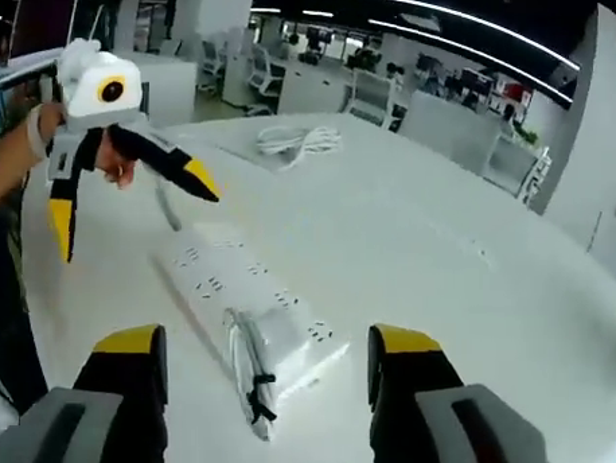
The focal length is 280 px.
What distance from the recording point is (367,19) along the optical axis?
3.852 m

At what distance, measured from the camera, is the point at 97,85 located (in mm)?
166

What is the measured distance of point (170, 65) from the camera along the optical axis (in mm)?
1665

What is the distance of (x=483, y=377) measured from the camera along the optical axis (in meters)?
0.248

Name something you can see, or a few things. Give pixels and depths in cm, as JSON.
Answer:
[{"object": "strip", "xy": [227, 284], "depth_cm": 25.8}, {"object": "charger", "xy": [289, 357], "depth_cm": 21.3}]

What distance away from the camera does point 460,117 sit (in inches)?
43.94

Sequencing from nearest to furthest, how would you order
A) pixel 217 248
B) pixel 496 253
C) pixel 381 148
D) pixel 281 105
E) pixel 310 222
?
pixel 217 248, pixel 310 222, pixel 496 253, pixel 381 148, pixel 281 105

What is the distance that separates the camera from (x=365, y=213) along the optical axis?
475mm

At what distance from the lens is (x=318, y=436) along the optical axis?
0.181m

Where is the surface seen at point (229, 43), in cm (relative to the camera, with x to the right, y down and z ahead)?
(-106.0, -270.7, 334.4)

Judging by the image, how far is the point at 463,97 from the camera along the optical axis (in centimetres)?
389.6

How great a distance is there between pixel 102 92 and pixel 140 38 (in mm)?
5374

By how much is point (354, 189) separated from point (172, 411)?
475 mm

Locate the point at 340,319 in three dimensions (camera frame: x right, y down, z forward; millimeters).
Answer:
(36, 91, 286)

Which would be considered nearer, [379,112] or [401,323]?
[401,323]

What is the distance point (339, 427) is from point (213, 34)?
14.650 feet

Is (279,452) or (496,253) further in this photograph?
(496,253)

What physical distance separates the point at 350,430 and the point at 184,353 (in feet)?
0.503
